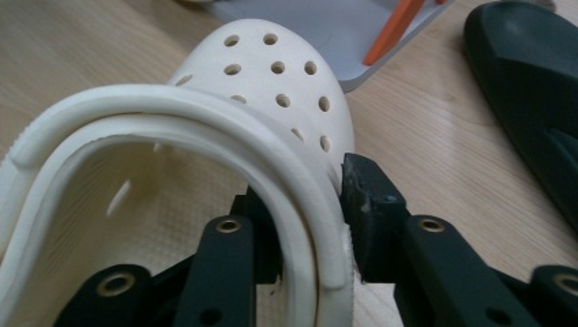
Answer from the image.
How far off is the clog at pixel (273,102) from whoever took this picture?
0.100 m
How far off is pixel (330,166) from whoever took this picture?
0.099 m
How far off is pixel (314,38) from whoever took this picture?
0.229 m
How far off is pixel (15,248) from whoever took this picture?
0.080 m
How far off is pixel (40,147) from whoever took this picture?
0.075 m
